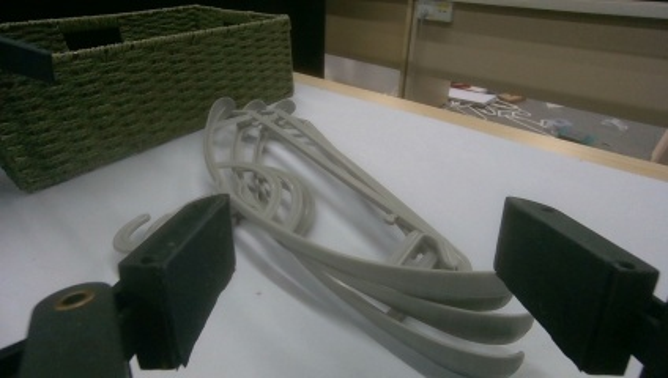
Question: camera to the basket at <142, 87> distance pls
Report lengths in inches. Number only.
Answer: 15.1

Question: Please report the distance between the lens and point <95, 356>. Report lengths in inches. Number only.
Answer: 1.8

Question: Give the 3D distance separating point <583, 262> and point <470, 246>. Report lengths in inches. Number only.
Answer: 8.6

